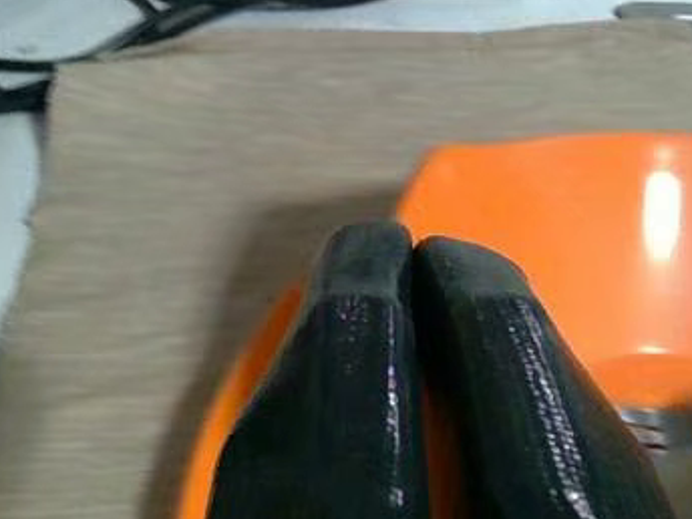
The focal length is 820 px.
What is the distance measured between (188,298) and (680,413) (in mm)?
151

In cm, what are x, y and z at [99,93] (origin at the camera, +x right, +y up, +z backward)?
(-10.2, 6.8, -33.2)

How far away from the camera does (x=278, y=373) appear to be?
72 millimetres

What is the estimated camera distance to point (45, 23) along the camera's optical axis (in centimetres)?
38.7

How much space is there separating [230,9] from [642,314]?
26.1cm

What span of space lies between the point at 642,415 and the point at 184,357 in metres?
0.13

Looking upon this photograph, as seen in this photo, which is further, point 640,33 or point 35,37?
point 640,33

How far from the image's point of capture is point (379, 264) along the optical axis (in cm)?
8.6

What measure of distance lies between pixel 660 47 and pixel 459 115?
0.13 metres

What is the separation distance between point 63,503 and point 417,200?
118 mm

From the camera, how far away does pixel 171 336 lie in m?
0.25

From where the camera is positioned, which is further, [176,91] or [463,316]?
[176,91]

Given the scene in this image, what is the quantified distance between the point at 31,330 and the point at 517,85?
0.25 metres

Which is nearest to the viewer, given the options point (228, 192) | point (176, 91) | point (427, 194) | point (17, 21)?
point (427, 194)

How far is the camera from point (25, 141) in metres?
0.32

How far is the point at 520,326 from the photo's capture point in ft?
0.24

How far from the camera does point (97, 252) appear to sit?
27.6cm

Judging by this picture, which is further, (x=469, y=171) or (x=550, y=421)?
(x=469, y=171)

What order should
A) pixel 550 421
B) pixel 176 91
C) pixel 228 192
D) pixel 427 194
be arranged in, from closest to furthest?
pixel 550 421 → pixel 427 194 → pixel 228 192 → pixel 176 91

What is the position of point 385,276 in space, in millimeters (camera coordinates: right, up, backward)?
(4, -2, -83)

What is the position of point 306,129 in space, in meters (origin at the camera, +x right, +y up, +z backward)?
(-0.016, 0.054, -0.339)

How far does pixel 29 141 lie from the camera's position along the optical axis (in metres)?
0.33

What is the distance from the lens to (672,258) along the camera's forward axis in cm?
24.6
